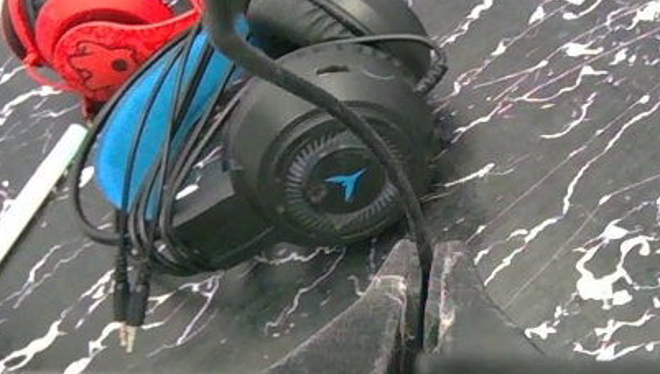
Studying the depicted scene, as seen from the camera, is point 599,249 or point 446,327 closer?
point 446,327

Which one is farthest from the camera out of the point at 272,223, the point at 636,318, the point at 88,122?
the point at 88,122

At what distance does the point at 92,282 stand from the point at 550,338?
268 mm

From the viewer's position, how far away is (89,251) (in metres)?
0.461

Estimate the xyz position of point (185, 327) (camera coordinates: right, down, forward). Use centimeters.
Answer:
(-7.3, 7.3, 39.7)

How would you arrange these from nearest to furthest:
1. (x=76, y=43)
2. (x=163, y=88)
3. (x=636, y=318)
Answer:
(x=636, y=318), (x=163, y=88), (x=76, y=43)

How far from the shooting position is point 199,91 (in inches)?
15.91

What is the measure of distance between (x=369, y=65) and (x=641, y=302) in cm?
16.2

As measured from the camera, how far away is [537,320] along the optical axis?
0.313 meters

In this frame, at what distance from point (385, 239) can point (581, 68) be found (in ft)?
0.482

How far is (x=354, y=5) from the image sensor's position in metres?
0.348

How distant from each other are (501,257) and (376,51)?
116 mm

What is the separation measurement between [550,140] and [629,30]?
8.8 cm

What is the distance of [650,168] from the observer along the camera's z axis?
33.1 centimetres

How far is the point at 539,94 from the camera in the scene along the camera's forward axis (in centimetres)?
38.7

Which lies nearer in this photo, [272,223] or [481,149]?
[272,223]

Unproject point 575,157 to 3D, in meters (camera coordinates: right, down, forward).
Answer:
(0.127, -0.015, 0.353)

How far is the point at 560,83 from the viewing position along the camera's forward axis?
38.6 centimetres

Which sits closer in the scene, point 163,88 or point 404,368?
point 404,368

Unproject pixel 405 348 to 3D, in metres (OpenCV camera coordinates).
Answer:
(0.010, 0.022, 0.096)

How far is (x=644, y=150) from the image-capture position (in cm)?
33.8

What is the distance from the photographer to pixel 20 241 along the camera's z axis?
49.3 centimetres

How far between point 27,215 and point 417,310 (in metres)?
0.432
